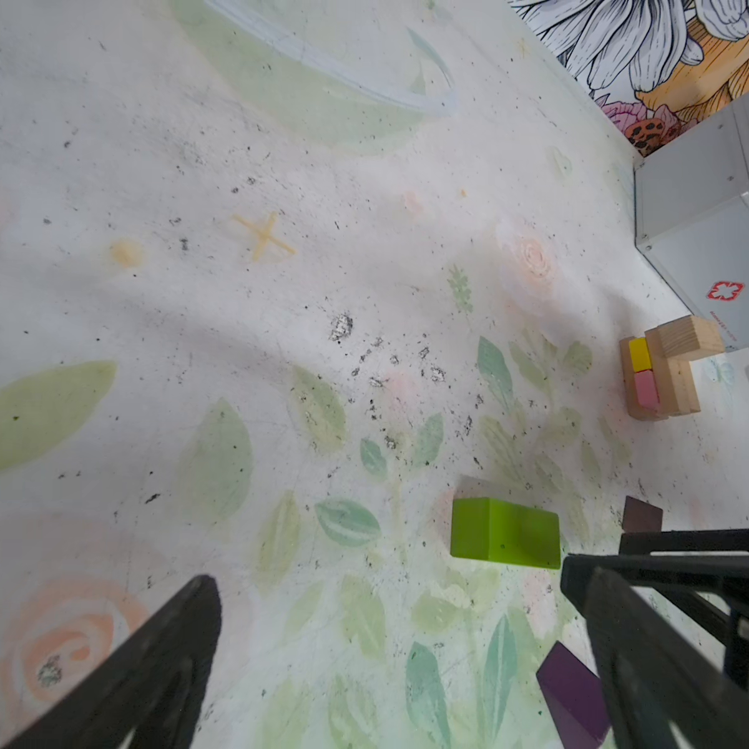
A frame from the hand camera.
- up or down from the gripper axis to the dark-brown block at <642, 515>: down
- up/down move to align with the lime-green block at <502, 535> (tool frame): 9.0 cm down
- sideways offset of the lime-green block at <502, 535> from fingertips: 5.3 cm to the right
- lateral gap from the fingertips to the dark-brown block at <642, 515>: 19.9 cm to the right
